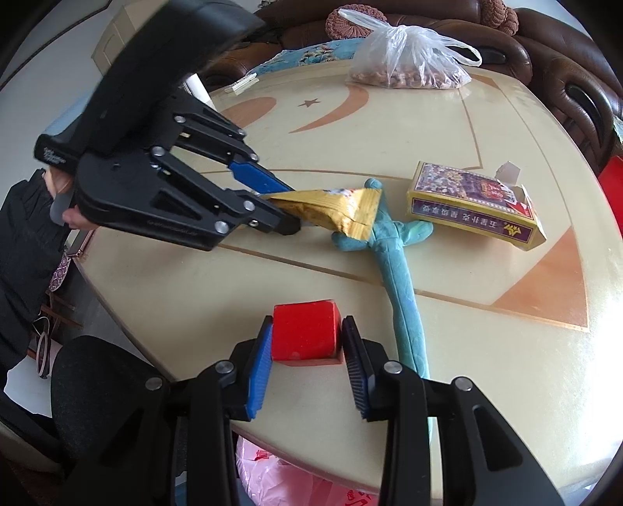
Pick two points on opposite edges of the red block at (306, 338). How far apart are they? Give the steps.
Physical span ≈ 2.7 cm
Opposite edges: (303, 302), (308, 360)
Apparent span = sqrt((308 - 303)^2 + (360 - 302)^2) = 58 px
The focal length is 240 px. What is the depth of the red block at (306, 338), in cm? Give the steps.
Depth = focal length * physical span / apparent span = 240 * 2.7 / 58 = 11.2 cm
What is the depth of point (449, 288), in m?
0.128
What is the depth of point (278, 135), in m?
0.288
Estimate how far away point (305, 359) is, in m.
0.100
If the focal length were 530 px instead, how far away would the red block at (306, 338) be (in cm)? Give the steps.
Depth = focal length * physical span / apparent span = 530 * 2.7 / 58 = 24.7 cm
